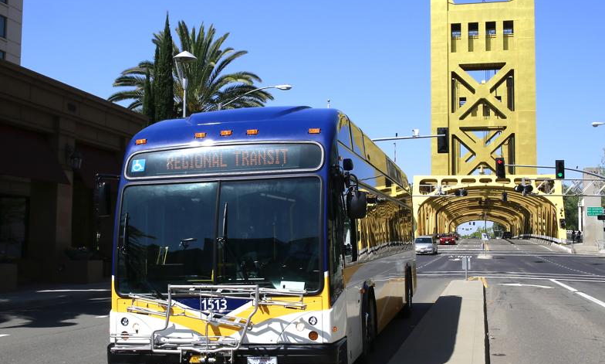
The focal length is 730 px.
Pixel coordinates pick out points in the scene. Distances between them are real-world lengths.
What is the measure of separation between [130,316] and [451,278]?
25.4 m

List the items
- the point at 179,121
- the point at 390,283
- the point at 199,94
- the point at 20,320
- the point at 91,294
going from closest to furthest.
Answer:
the point at 179,121 → the point at 390,283 → the point at 20,320 → the point at 91,294 → the point at 199,94

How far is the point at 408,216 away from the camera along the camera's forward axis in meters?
16.9

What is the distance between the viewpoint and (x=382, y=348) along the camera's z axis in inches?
452

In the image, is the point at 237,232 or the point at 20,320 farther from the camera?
the point at 20,320

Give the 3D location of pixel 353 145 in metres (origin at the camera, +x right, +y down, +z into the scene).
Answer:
(0.69, -0.49, 9.74)

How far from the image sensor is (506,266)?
1644 inches

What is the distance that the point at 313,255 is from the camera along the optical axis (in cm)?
755

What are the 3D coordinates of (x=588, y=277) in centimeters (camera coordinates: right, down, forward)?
(1281, 425, 3263)

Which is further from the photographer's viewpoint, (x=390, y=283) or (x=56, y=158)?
(x=56, y=158)

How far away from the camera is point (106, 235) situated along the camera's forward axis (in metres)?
30.9

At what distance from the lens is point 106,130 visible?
29461 millimetres

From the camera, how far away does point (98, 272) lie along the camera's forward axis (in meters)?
26.7

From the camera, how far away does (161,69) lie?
32.3 m

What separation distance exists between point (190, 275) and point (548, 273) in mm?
30835

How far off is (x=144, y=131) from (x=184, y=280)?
198cm

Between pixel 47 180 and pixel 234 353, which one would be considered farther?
pixel 47 180

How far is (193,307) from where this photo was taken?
7.59 metres

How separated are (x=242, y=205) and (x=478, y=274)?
27.5 metres

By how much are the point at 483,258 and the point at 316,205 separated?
47.3 metres

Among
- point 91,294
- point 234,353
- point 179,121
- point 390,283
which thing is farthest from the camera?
point 91,294

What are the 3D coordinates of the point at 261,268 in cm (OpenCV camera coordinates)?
(-42, 90, 758)

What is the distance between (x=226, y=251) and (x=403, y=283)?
7.91 m
